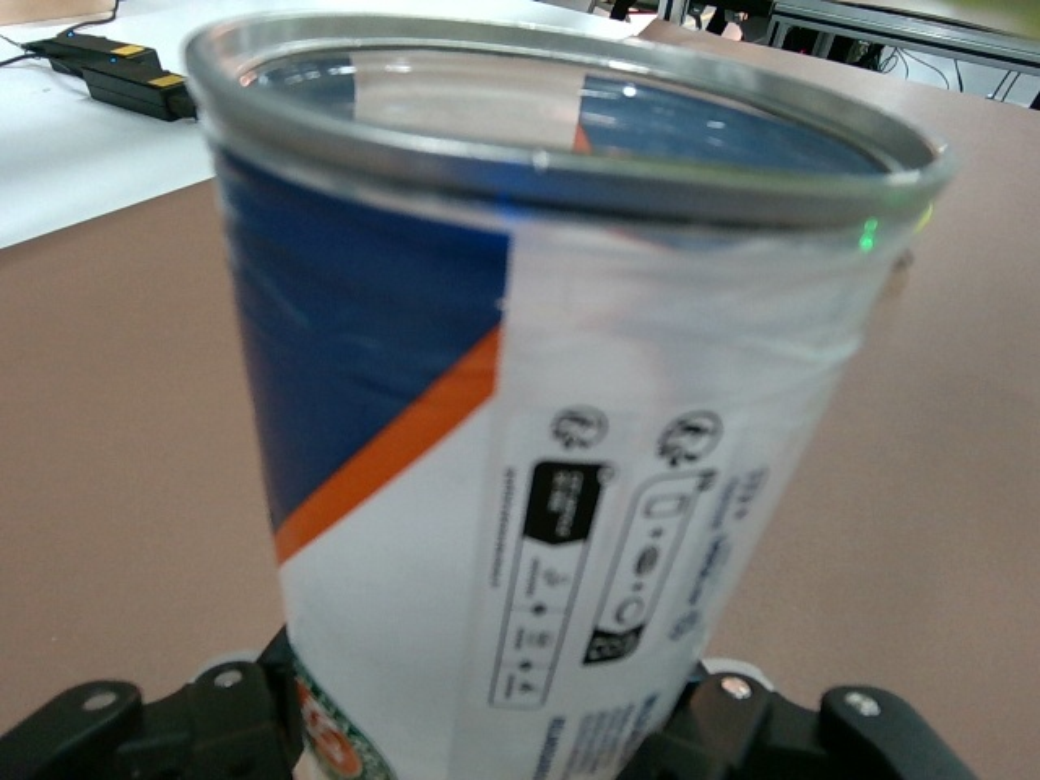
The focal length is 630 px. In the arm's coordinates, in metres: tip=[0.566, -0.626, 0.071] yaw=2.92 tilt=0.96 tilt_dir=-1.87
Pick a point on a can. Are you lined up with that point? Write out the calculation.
Can: at (561, 275)
Spot straight below the gripper: (476, 746)
Offset right in the image ≈ 0.003 m
Offset up in the image ≈ -0.034 m (measured parallel to the ground, though from here the point appears above the landing spot)
Image right, in the arm's axes = (cos(yaw), sin(yaw)) = (cos(2.92), sin(2.92)) = (-0.976, 0.220)
Image up, in the arm's axes = (-sin(yaw), cos(yaw)) = (-0.220, -0.976)
Move = offset right * image right + offset up * image up = 0.003 * (-0.976, 0.220) + (-0.034) * (-0.220, -0.976) = (0.005, 0.034) m
New position = tip + move = (0.566, -0.626) + (0.005, 0.034) = (0.571, -0.592) m
Distance to move = sqrt(0.005^2 + 0.034^2) = 0.034 m
Lined up (within 0.02 m)? 0.034 >= 0.02, so no
